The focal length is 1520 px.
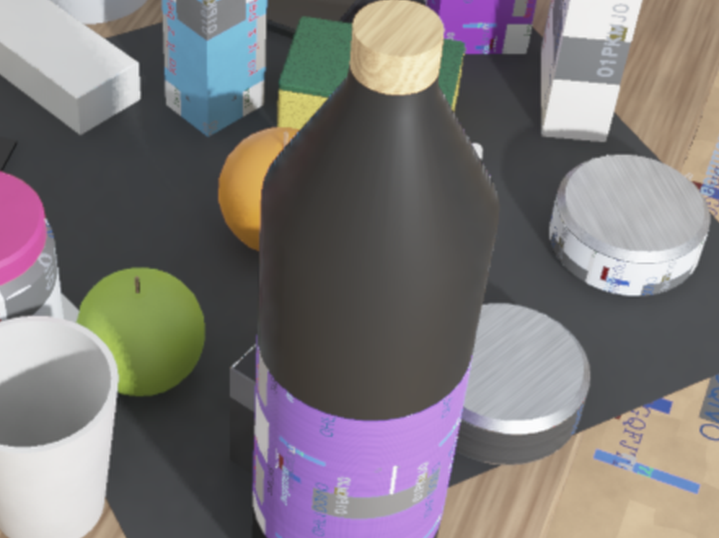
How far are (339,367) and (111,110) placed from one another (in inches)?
16.06

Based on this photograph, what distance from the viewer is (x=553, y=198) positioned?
35.64 inches

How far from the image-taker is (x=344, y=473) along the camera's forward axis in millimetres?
615

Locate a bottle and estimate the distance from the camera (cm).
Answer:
(366,326), 54.8 cm

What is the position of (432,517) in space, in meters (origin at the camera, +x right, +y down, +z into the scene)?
(0.032, 0.110, 0.671)

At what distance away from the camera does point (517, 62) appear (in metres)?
0.988

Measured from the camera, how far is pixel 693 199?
0.861 meters

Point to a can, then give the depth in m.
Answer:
(628, 225), 0.843 m

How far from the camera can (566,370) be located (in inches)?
30.30

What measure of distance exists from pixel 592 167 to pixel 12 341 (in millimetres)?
354

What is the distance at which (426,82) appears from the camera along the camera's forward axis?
508mm

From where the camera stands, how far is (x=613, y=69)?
89.9cm

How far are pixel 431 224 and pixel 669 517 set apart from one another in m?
1.092

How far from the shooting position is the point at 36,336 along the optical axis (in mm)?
698

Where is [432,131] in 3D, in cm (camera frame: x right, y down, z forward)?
(2.5, -4.7, 52.0)
